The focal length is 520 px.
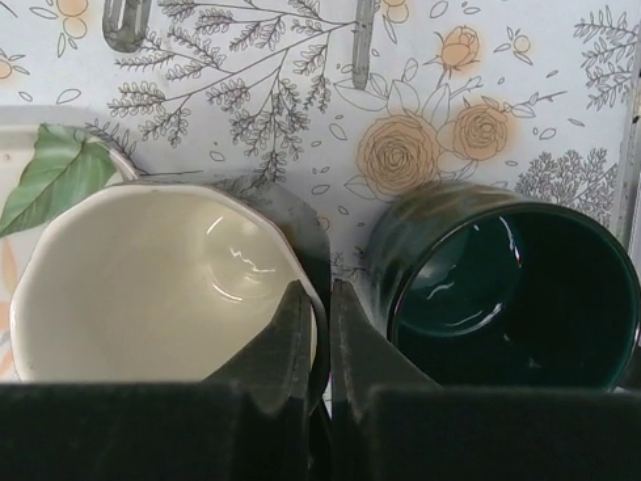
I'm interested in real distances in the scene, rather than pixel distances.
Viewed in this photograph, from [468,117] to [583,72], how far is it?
0.059 meters

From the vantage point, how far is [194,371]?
0.558 ft

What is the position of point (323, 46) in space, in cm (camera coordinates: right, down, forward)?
(0.1, -8.7, 22.7)

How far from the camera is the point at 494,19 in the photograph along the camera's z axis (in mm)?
230

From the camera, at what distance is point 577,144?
0.246 m

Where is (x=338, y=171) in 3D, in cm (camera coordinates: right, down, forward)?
(0.9, -3.3, 24.1)

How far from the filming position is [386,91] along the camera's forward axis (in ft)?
0.768

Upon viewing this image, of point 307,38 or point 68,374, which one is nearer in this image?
point 68,374

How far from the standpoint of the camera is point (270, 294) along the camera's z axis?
188 millimetres

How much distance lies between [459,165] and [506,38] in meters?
0.062

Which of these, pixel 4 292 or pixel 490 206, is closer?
pixel 490 206

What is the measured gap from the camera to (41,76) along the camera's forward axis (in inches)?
8.73

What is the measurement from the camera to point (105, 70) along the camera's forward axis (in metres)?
0.223

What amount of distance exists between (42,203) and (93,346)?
0.363ft

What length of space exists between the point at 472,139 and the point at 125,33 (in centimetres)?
16.4

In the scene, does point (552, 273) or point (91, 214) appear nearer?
point (91, 214)

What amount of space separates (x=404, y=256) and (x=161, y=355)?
8.7 cm

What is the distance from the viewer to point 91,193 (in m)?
0.232

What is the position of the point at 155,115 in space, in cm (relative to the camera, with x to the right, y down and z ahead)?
(-7.4, -5.6, 22.9)

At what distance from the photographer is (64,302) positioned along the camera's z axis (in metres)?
0.142

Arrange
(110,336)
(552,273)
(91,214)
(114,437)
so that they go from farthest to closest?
(552,273), (110,336), (91,214), (114,437)

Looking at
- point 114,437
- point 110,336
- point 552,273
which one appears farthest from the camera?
point 552,273

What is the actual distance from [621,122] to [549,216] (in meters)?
0.109
